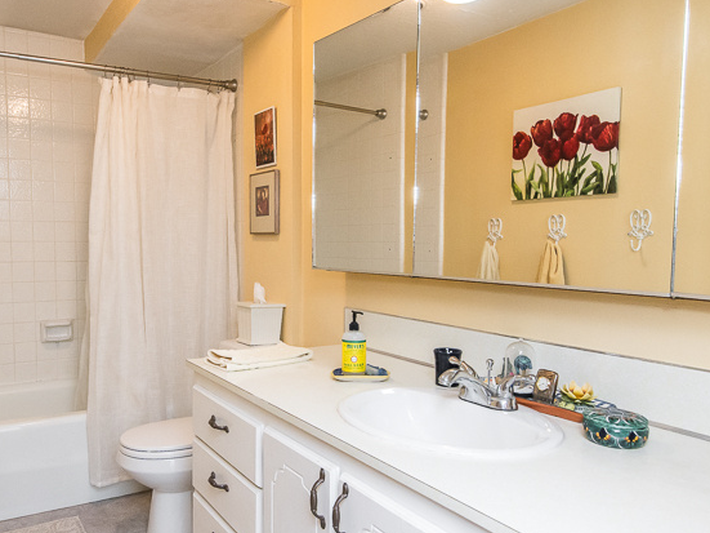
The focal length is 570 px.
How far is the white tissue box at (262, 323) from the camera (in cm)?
221.1
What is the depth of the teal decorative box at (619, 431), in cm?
107.4
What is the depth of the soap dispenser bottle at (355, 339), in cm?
163.0
